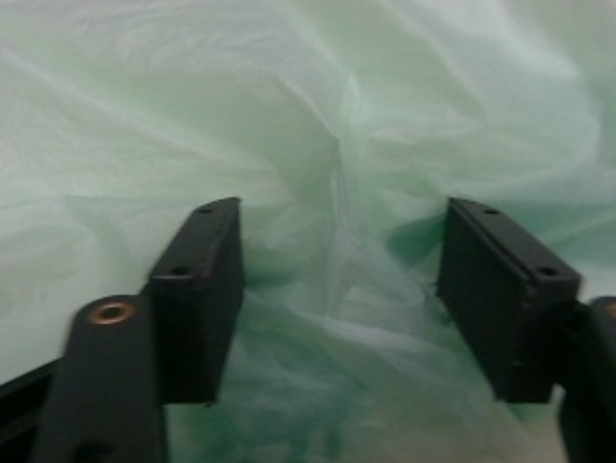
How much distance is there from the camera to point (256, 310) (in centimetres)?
11.4

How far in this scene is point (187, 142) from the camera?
121 mm

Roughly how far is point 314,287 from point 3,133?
95 mm

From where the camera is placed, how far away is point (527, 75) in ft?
0.410

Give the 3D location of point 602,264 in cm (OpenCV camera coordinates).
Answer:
(7.2, 0.8, 10.9)

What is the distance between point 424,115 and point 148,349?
91 mm

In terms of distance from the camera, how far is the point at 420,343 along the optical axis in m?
0.105

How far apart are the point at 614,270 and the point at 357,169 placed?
0.219 ft

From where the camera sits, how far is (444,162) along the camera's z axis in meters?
0.114

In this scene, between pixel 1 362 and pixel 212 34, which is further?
pixel 212 34

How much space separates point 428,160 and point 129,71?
0.285ft

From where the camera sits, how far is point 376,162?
0.115 metres

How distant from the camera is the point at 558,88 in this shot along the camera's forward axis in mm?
124

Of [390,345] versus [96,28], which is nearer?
[390,345]

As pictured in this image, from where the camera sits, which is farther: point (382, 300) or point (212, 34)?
point (212, 34)

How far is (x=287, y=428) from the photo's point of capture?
0.326 feet

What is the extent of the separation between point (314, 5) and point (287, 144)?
5.0 centimetres

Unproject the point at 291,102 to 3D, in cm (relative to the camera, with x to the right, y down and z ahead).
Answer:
(-0.4, -3.4, 12.0)

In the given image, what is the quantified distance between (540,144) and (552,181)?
0.011 metres

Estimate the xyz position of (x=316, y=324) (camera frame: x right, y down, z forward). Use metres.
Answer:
(0.002, 0.022, 0.108)

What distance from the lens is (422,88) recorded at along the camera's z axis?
12.5 cm
